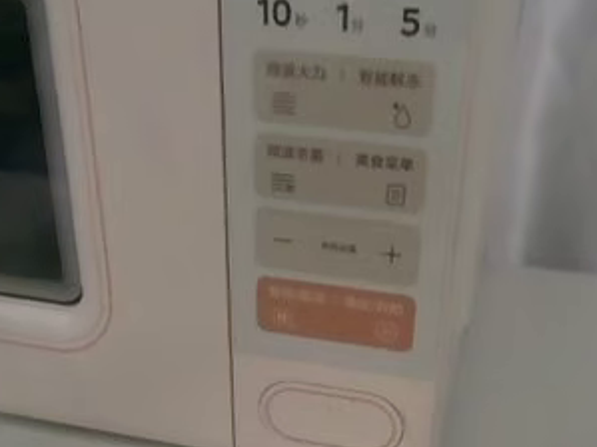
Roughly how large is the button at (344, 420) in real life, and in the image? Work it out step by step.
True size ~ 5.7 cm
Edges: (259, 406), (403, 430)
Size in pixels = sqrt((403 - 259)**2 + (430 - 406)**2) = 146 px
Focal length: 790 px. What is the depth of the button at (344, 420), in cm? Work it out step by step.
Depth = focal length * true size / size in pixels = 790 * 5.7 / 146 = 30.8 cm
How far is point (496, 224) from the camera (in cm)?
61.7
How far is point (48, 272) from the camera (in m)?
0.31
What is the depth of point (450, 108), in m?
0.24
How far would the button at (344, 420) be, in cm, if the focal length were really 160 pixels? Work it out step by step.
Depth = focal length * true size / size in pixels = 160 * 5.7 / 146 = 6.2 cm
